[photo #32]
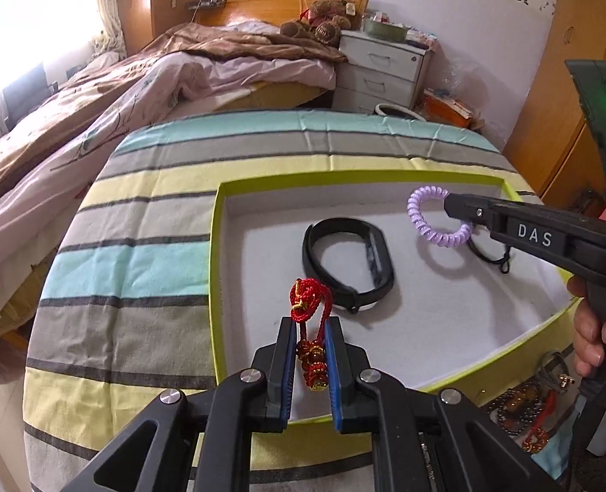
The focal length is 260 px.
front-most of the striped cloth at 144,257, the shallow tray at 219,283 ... the shallow tray
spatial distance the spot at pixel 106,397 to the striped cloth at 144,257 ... 10.1 cm
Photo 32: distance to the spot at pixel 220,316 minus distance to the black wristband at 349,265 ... -4.9 cm
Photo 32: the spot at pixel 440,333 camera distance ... 14.1 cm
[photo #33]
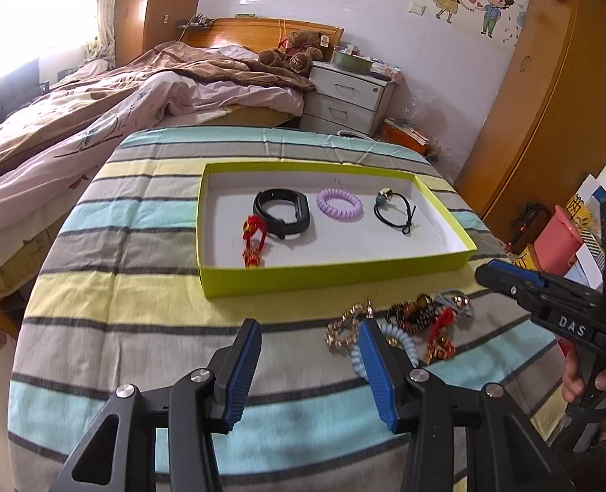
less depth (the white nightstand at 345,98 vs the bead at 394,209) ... the bead
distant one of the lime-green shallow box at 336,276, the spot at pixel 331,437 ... the lime-green shallow box at 336,276
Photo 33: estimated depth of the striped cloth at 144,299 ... 17.0 cm
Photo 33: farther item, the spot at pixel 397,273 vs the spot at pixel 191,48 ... the spot at pixel 191,48
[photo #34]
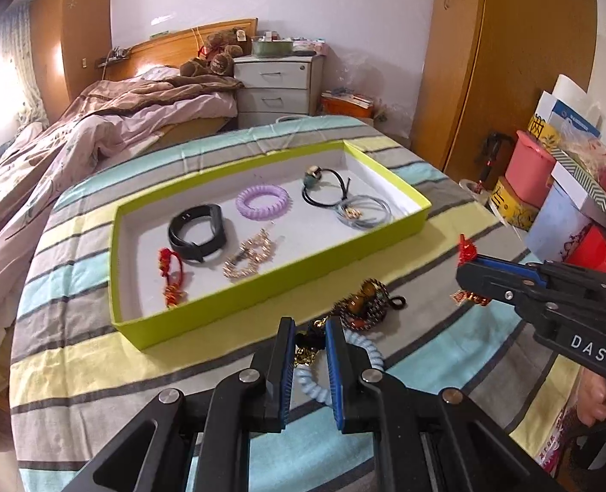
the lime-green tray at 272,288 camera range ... 18.0 cm
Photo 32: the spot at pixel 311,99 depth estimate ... 106.7 cm
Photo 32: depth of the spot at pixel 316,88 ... 103.7 cm
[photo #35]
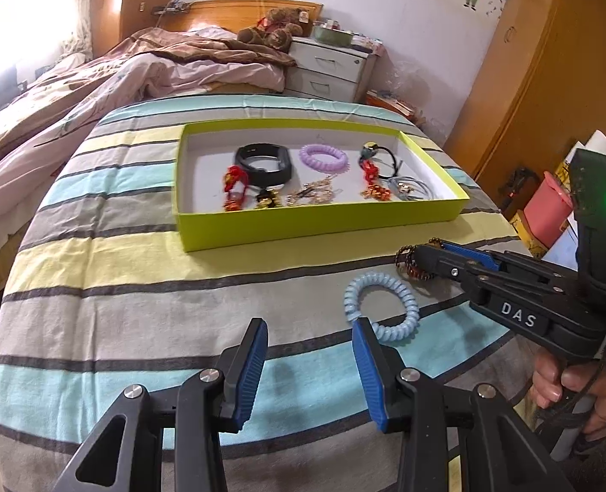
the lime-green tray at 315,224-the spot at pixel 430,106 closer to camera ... the lime-green tray at 315,224
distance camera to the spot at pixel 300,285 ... 17.2 cm
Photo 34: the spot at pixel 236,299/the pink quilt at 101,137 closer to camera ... the spot at pixel 236,299
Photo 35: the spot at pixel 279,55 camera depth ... 108.5 cm
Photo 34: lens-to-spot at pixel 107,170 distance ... 33.7 cm
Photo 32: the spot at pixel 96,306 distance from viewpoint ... 13.3 cm
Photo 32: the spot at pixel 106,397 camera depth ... 10.0 cm
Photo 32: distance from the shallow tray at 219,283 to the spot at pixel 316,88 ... 116.6 cm
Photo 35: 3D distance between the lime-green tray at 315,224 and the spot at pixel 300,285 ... 4.7 cm
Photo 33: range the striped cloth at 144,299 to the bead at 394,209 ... 29.2 cm
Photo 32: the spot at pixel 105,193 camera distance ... 20.8 cm
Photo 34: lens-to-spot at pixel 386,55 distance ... 122.6 cm
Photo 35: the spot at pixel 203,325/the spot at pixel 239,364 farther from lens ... the spot at pixel 203,325
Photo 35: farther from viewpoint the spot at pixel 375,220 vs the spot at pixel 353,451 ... the spot at pixel 375,220
